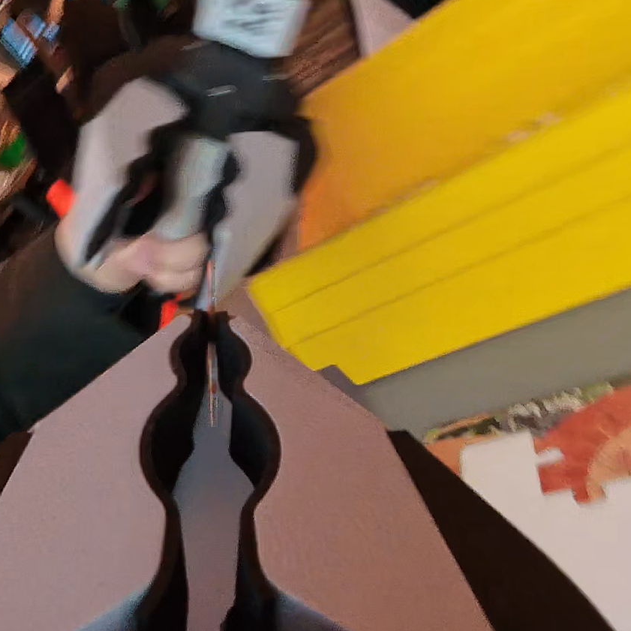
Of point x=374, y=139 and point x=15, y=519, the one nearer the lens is point x=15, y=519.
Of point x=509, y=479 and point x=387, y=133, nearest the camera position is point x=509, y=479.
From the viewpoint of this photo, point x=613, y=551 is 0.223m away.
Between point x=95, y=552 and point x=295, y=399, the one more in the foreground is point x=95, y=552.
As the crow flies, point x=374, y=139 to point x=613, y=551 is 0.330m.
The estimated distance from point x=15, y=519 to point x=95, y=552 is 0.013m.
